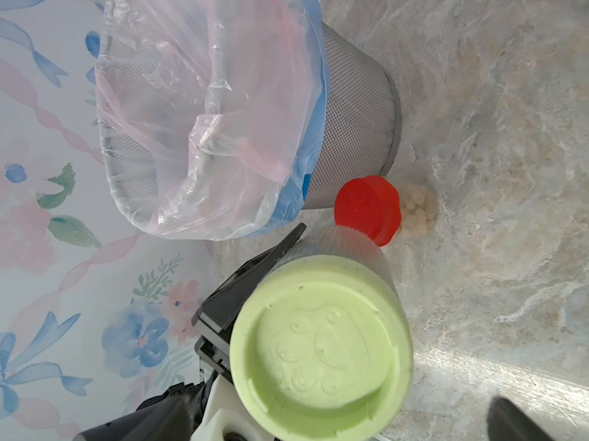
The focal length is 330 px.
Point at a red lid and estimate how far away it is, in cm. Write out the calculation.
Pixel: (367, 207)
Edges: (340, 190), (400, 222)
Span in pixels = sqrt((400 - 340)^2 + (222 - 190)^2) = 68 px
Real span: about 7.2 cm
Depth = focal length * real span / span in pixels = 330 * 7.2 / 68 = 34.9 cm
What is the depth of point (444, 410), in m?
0.423
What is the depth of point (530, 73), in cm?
34.9
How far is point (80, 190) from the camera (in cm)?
64.0
